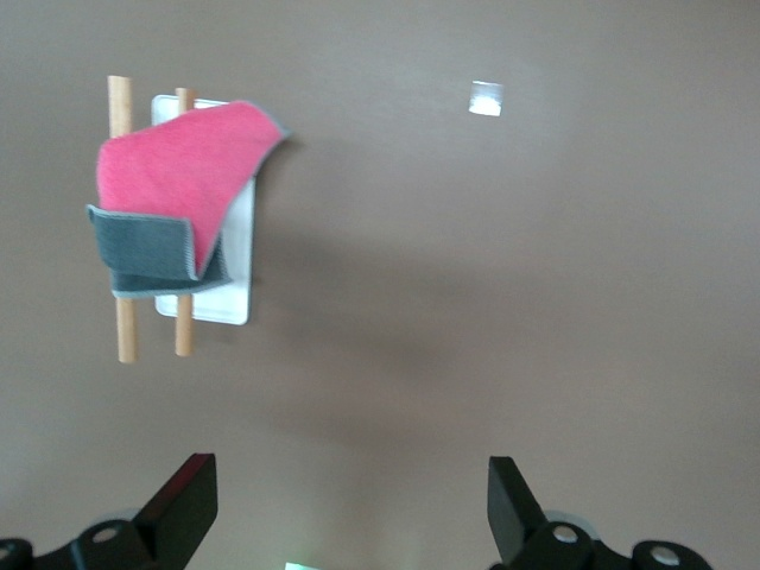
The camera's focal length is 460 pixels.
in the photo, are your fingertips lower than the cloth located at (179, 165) Yes.
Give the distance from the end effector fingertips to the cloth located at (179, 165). The fingertips are 31.7 cm from the cloth located at (179, 165).
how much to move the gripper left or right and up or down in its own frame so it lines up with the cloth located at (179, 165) The alignment correction needed for the cloth located at (179, 165) in gripper coordinates is 16.0 cm left and 14.6 cm up.
